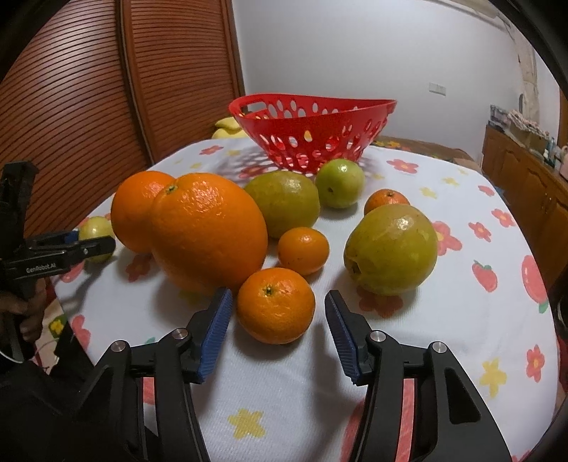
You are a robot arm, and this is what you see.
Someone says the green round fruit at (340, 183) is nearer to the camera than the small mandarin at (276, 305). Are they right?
No.

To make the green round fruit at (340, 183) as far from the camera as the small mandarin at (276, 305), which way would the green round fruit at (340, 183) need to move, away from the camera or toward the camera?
Toward the camera.

